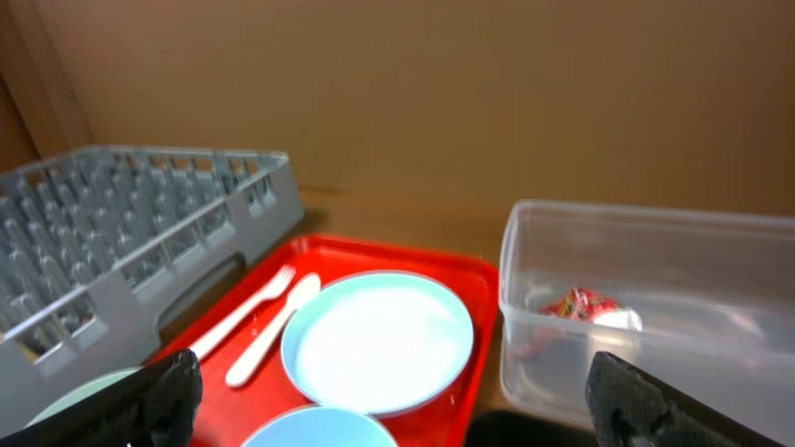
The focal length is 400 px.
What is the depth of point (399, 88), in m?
0.609
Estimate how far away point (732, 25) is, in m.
0.443
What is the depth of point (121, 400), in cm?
6.8
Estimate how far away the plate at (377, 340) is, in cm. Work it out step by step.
Actual span ≈ 18.0 cm
Edges: (289, 322), (467, 360)
Apparent span = √((467 - 289)² + (360 - 322)²) = 182 px
Distance = focal length × actual span / apparent span = 400 × 18.0 / 182 = 39.6 cm
